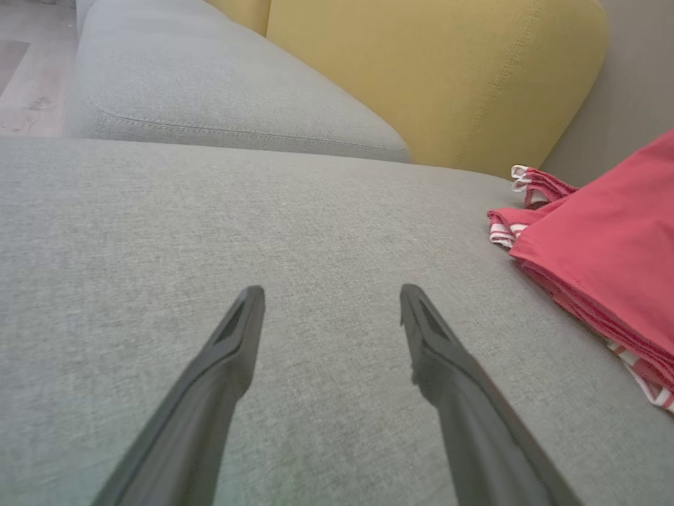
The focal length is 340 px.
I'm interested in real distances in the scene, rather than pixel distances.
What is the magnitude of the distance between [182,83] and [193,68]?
7.6 centimetres

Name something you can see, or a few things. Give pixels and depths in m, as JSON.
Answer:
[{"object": "garment", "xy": [646, 238], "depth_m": 0.228}, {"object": "yellow back cushion", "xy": [441, 69], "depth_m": 0.674}]

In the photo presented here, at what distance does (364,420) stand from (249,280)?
0.269ft

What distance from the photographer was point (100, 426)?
98 millimetres

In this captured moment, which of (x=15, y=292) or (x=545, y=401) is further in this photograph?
(x=545, y=401)

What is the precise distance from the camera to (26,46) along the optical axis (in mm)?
1498

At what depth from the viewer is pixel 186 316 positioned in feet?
0.451

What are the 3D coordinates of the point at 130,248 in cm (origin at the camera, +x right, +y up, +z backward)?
(-9.7, 0.2, -15.9)

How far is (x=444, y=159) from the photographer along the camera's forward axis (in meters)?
0.695

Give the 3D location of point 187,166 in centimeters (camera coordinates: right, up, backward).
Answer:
(-10.9, 6.3, -25.0)

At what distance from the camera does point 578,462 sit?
0.144 m

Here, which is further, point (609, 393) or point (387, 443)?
point (609, 393)

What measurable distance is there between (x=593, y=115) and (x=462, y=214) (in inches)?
24.87

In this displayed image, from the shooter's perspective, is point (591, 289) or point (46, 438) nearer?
point (46, 438)

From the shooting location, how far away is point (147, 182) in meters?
0.214

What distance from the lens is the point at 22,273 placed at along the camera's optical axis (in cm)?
13.0

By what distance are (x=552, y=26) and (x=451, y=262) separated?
1.879 feet

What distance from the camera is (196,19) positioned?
0.959 meters
